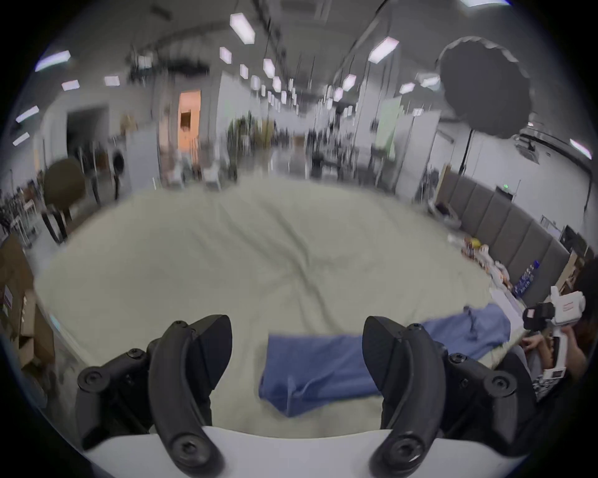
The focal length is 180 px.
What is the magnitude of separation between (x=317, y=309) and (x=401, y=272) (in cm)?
28.3

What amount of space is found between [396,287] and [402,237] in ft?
1.025

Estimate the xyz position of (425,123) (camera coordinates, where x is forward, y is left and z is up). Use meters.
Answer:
(2.099, -2.200, 2.019)

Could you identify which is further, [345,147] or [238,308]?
[345,147]

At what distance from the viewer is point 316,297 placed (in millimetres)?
334

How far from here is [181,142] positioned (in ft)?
17.329

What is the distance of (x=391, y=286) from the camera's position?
384 millimetres

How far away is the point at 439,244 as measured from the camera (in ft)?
2.056

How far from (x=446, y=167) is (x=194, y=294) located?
1.649 metres

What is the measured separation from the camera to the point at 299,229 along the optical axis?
21.26 inches

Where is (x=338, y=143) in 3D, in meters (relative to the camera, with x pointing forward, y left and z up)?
(3.797, -0.950, 2.334)

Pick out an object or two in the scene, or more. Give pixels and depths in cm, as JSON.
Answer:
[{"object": "blue shirt", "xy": [323, 369], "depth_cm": 21.2}, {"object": "sheet", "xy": [258, 258], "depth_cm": 40.5}]

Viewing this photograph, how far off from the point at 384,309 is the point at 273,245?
1.004ft

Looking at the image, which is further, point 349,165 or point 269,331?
point 349,165

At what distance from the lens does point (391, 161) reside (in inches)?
141.80

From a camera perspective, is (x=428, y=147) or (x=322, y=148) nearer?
(x=428, y=147)

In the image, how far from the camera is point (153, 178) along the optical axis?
186.3 centimetres

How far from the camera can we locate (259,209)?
2.041 feet
